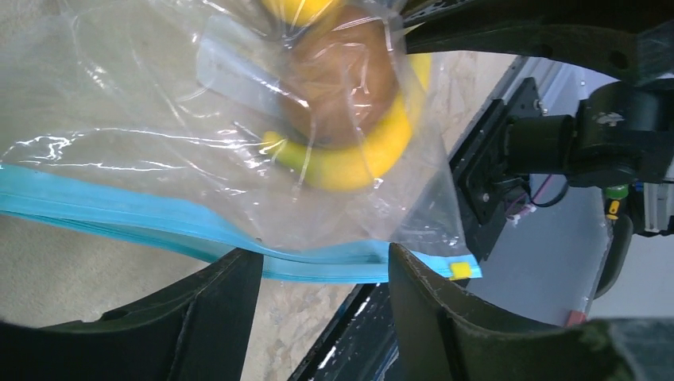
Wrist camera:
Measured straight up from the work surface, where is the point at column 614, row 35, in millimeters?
~157 millimeters
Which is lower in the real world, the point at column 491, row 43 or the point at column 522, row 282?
the point at column 522, row 282
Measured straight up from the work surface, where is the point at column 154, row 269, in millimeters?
~0 millimeters
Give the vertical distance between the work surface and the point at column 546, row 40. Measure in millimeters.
~132 millimeters
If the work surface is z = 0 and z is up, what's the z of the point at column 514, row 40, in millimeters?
~119 millimeters
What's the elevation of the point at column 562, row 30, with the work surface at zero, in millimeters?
~139 millimeters
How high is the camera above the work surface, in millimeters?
~187 millimeters
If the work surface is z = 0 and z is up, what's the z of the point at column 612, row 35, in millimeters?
~156 millimeters
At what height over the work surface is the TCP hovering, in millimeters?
~72 millimeters
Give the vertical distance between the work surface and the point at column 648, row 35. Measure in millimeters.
~166 millimeters
